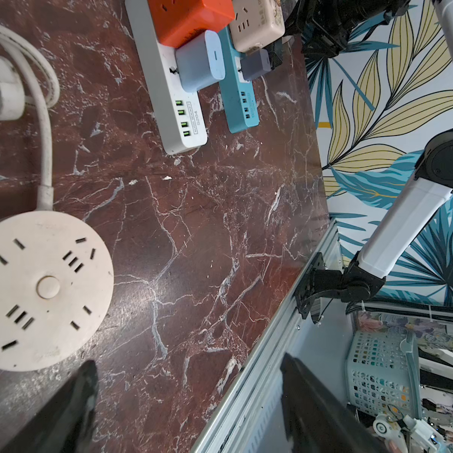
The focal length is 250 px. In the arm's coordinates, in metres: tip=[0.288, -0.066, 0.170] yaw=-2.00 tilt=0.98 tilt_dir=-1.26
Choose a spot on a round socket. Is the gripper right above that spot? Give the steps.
Round socket: at (29, 290)
Going straight down, the gripper lands at: (60, 318)
Gap right in the picture ≈ -0.020 m
Gap up in the picture ≈ 0.020 m
Picture right, in the arm's axes = (cos(yaw), sin(yaw)) = (cos(-2.00), sin(-2.00)) = (-0.416, -0.909)
Picture up, in the arm's axes = (-sin(yaw), cos(yaw)) = (0.909, -0.416)
Move = gap right × picture right + gap up × picture up = -0.020 × (-0.416, -0.909) + 0.020 × (0.909, -0.416) = (0.027, 0.010) m
New position = tip + move = (0.288, -0.066) + (0.027, 0.010) = (0.315, -0.056) m
Length of the move = √(0.027² + 0.010²) = 0.029 m
Lined up (within 0.02 m)? 0.029 ≥ 0.02, so no
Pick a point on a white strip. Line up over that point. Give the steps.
White strip: at (182, 117)
Going straight down, the gripper lands at: (60, 318)
Gap right in the picture ≈ 0.116 m
Gap up in the picture ≈ 0.186 m
Picture right, in the arm's axes = (cos(yaw), sin(yaw)) = (cos(-2.00), sin(-2.00)) = (-0.416, -0.909)
Picture up, in the arm's axes = (-sin(yaw), cos(yaw)) = (0.909, -0.416)
Move = gap right × picture right + gap up × picture up = 0.116 × (-0.416, -0.909) + 0.186 × (0.909, -0.416) = (0.121, -0.183) m
New position = tip + move = (0.288, -0.066) + (0.121, -0.183) = (0.409, -0.249) m
Length of the move = √(0.121² + (-0.183)²) = 0.219 m
Lined up to begin with (within 0.02 m)? 0.219 ≥ 0.02, so no
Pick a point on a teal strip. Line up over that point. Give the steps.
Teal strip: at (241, 102)
Going straight down, the gripper lands at: (60, 318)
Gap right in the picture ≈ 0.241 m
Gap up in the picture ≈ 0.259 m
Picture right, in the arm's axes = (cos(yaw), sin(yaw)) = (cos(-2.00), sin(-2.00)) = (-0.416, -0.909)
Picture up, in the arm's axes = (-sin(yaw), cos(yaw)) = (0.909, -0.416)
Move = gap right × picture right + gap up × picture up = 0.241 × (-0.416, -0.909) + 0.259 × (0.909, -0.416) = (0.135, -0.327) m
New position = tip + move = (0.288, -0.066) + (0.135, -0.327) = (0.423, -0.393) m
Length of the move = √(0.135² + (-0.327)²) = 0.354 m
Lined up to begin with (within 0.02 m)? 0.354 ≥ 0.02, so no
